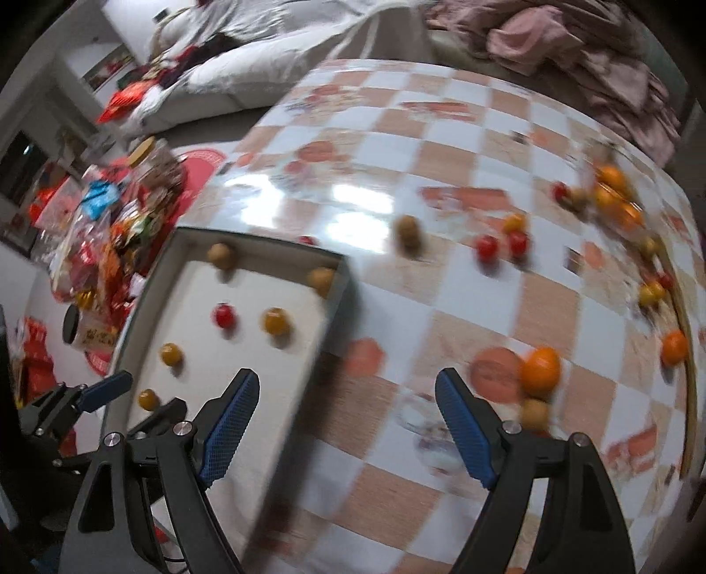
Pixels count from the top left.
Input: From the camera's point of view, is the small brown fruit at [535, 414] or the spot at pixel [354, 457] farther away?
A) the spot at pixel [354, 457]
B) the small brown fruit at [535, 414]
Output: A
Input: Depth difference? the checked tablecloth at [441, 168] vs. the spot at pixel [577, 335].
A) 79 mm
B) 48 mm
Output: A
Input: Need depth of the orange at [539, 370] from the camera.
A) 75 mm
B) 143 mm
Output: B
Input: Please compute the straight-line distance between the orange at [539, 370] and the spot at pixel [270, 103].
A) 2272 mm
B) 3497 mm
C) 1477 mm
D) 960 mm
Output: C
